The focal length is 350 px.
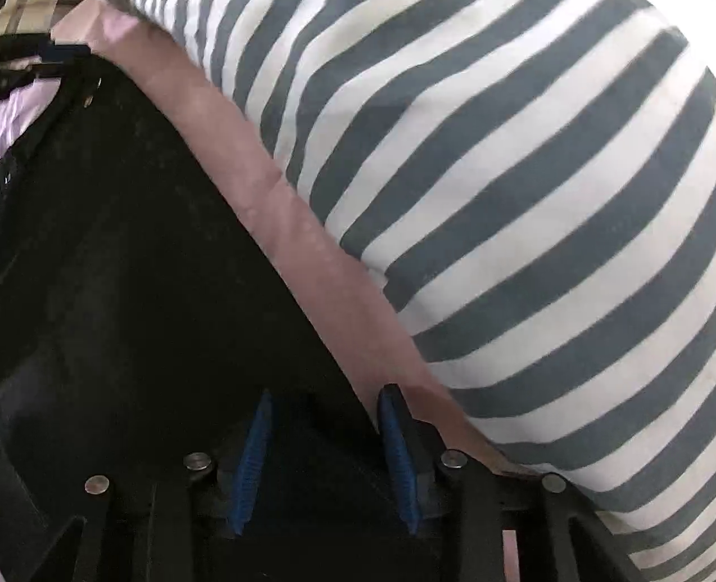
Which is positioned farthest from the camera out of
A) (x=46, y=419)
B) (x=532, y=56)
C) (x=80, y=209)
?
(x=80, y=209)

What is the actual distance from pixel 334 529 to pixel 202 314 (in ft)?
0.346

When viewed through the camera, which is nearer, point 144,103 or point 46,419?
point 46,419

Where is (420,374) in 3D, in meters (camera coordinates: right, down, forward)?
(0.024, 0.031, 0.125)

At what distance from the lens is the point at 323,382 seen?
0.419 feet

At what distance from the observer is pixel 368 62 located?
0.070 m

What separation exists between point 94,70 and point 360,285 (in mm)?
287

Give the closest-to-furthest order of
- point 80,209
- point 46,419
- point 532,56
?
point 532,56 < point 46,419 < point 80,209

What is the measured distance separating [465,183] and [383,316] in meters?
0.075

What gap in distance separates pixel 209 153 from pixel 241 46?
0.293 feet

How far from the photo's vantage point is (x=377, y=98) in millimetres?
69

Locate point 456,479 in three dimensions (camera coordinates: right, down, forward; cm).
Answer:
(2.3, 4.2, 6.8)

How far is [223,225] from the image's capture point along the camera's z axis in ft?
0.498

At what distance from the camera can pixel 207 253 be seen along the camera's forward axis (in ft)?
0.485

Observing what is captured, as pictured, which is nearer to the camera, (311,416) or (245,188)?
(311,416)

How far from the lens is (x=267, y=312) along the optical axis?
0.138 meters

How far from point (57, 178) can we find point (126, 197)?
76 millimetres

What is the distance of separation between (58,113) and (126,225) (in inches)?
6.38

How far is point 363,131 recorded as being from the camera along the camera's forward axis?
0.074 metres

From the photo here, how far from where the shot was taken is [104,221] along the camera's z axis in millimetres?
149

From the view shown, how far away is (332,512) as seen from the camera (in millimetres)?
111

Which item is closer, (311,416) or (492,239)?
(492,239)

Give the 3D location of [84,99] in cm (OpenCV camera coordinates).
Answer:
(-20.7, -15.5, 17.6)
